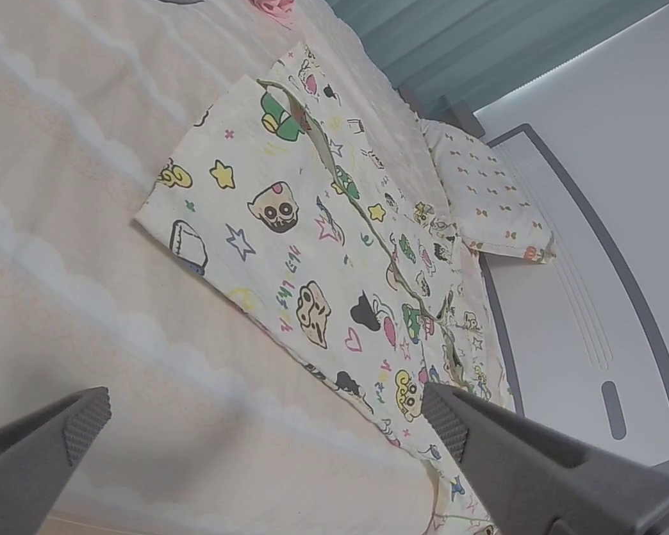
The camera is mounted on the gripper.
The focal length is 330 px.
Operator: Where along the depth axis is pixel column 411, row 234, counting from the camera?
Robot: Depth: 55.1 cm.
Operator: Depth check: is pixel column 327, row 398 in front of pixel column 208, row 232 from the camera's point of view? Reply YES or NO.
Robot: NO.
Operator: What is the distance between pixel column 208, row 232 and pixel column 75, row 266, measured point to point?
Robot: It comes to 7.9 cm.
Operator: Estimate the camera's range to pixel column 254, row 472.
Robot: About 16.9 cm.
